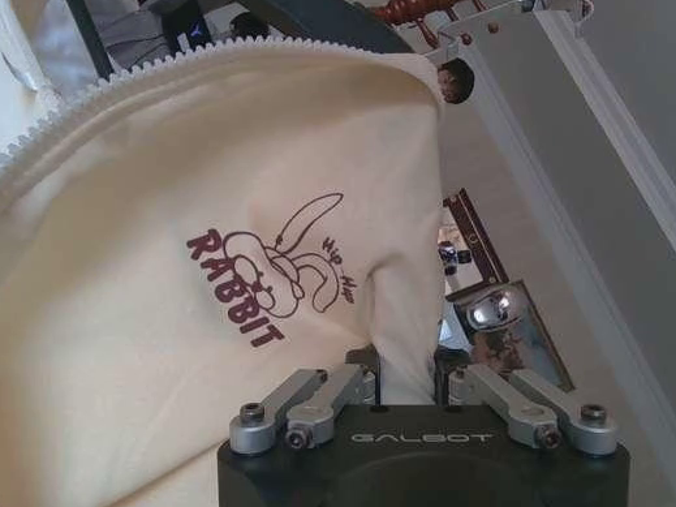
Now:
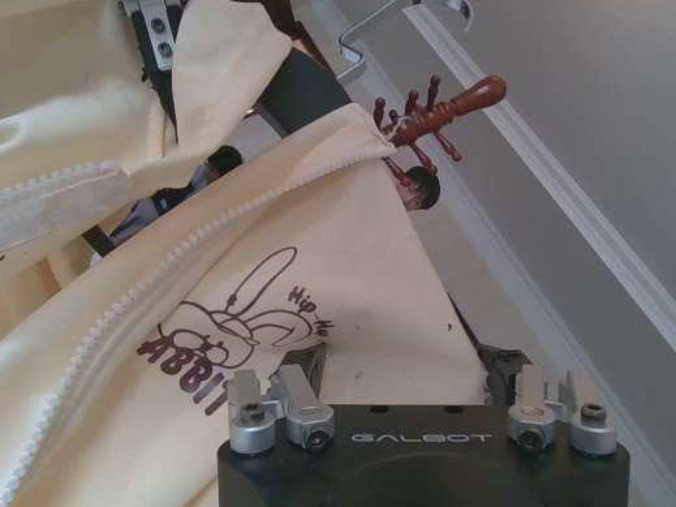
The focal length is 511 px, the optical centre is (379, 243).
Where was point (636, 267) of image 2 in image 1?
[657, 176]
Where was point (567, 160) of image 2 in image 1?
[605, 58]
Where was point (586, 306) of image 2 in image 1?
[600, 213]
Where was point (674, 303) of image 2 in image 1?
out of view
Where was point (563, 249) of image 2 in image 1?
[586, 153]
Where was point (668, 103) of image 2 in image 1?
out of view
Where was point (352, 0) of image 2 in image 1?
out of view
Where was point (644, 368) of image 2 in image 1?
[647, 276]
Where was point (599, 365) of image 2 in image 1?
[604, 272]
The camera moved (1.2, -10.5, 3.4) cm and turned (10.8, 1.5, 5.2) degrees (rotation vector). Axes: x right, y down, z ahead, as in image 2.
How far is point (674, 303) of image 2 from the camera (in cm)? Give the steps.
Match in image 1: out of view, so can't triangulate
Depth by eye: about 262.2 cm
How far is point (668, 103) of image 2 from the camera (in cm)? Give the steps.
Match in image 1: out of view, so can't triangulate
Depth by eye: about 211.6 cm
